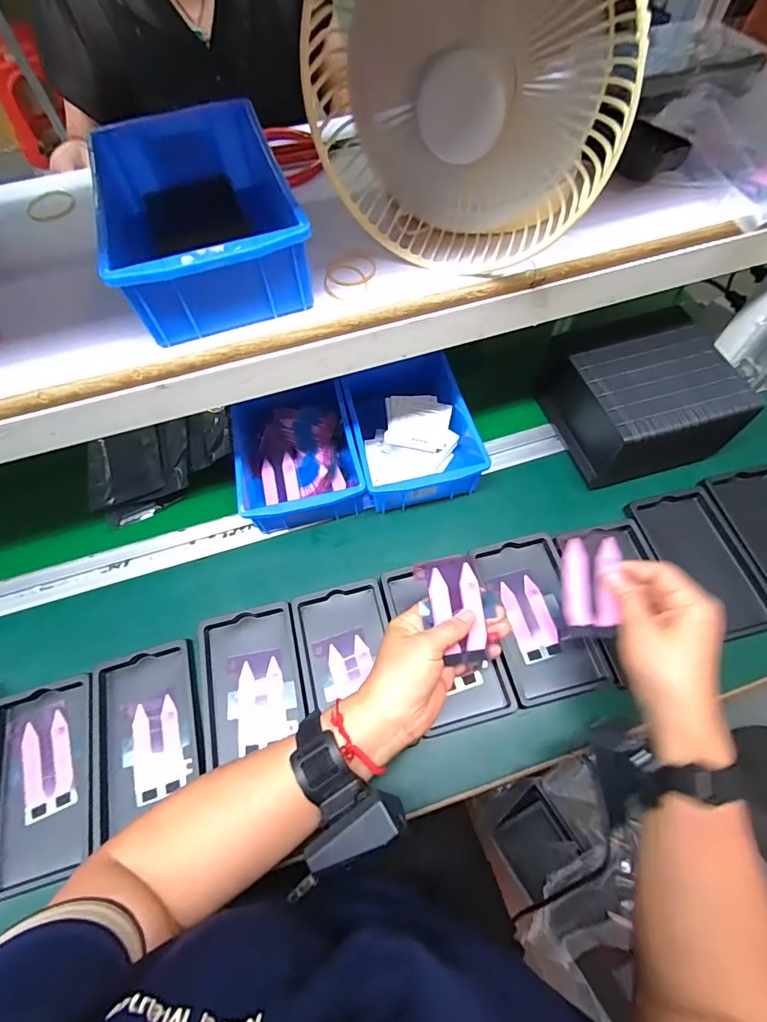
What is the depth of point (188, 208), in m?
0.31
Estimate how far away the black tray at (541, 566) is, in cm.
45.1
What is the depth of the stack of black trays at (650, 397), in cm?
51.7
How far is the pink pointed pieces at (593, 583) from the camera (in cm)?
38.1
